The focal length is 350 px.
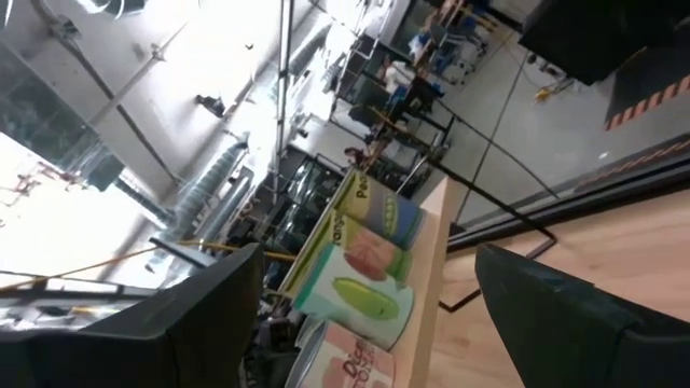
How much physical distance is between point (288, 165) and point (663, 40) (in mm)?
3797

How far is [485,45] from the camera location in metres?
5.258

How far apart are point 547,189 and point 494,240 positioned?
1.800m

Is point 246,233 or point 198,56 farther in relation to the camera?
point 198,56

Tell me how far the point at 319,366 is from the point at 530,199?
2.251m

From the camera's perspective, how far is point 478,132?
145.53 inches

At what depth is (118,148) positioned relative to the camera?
9.760 ft

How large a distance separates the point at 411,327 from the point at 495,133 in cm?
348.4

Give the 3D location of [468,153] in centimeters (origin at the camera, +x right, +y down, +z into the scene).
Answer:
(133.9, -45.6, 368.6)

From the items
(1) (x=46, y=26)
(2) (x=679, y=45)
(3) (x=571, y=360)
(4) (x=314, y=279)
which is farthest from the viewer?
(1) (x=46, y=26)

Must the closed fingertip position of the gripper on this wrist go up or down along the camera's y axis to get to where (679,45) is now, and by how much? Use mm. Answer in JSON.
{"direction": "up", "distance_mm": 745}

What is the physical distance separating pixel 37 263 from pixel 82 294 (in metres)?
0.425

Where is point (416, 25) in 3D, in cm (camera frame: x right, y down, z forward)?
(100.7, -231.3, 467.8)

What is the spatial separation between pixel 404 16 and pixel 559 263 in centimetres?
483.9

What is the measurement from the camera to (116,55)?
95.92 inches

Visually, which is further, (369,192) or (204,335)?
(369,192)

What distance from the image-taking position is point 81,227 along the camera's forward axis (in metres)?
2.928

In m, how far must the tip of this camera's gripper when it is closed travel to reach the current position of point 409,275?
0.234

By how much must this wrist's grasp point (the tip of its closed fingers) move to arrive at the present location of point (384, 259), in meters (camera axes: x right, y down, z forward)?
(0.030, 0.041, 0.225)

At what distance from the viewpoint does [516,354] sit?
87 mm

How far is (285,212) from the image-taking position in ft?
15.597

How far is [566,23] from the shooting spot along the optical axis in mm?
1934

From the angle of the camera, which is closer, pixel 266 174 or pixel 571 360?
pixel 571 360

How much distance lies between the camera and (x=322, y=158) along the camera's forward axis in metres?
4.693

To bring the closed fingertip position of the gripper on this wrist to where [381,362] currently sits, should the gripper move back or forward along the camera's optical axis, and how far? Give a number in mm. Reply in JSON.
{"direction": "forward", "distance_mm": 134}

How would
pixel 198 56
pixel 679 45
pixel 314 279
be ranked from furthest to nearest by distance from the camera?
1. pixel 198 56
2. pixel 679 45
3. pixel 314 279

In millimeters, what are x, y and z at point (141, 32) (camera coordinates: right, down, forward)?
(-1461, -1195, 2518)
